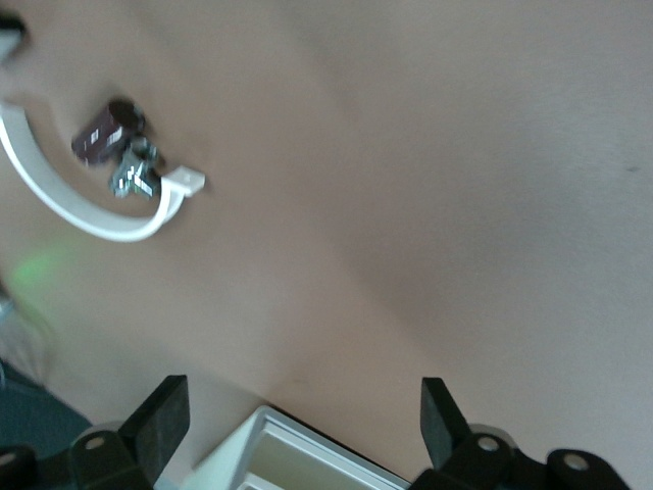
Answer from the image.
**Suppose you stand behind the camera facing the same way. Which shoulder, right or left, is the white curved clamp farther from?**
right

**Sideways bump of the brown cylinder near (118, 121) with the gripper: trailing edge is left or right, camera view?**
right

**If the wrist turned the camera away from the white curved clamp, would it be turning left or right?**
right

